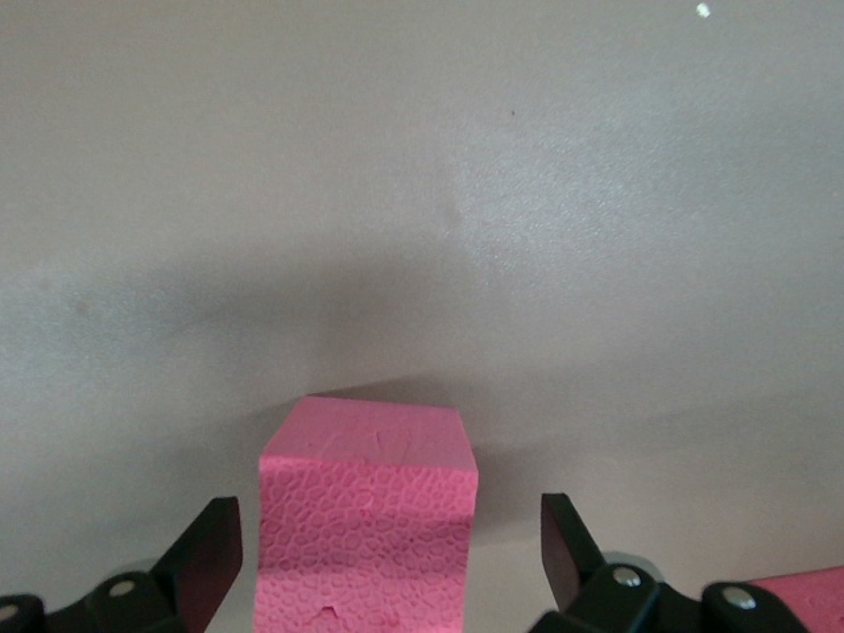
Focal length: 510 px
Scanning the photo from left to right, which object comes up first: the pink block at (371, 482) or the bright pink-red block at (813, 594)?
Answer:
the pink block
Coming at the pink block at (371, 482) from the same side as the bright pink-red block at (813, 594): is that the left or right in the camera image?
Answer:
right
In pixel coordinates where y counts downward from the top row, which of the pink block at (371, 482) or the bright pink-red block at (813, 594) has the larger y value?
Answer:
the bright pink-red block
